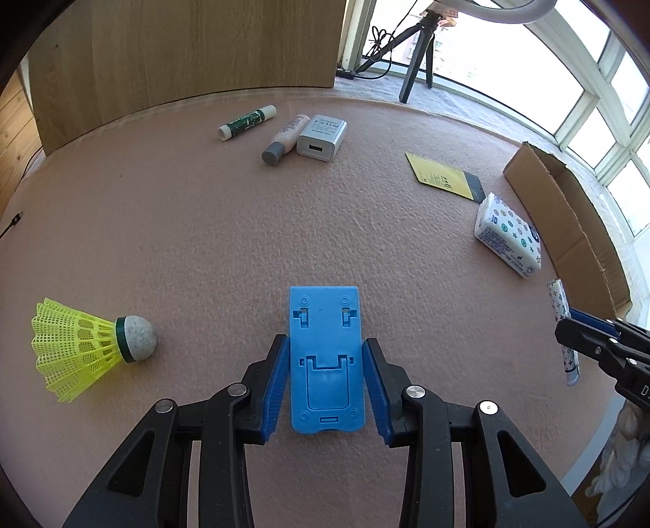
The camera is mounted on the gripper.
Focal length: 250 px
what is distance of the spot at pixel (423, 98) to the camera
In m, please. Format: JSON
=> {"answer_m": 0.355}
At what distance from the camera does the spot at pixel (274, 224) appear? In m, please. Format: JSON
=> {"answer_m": 0.173}
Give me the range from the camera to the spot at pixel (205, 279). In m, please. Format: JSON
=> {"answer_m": 0.148}
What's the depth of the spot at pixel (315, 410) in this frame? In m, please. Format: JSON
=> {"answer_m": 0.109}
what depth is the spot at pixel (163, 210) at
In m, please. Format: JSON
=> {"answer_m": 0.166}
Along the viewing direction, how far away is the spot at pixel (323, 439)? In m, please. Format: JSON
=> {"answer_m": 0.117}
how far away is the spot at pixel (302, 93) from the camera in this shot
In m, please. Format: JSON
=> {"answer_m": 0.281}
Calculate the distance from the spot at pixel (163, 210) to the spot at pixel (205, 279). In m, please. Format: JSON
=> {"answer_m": 0.079}
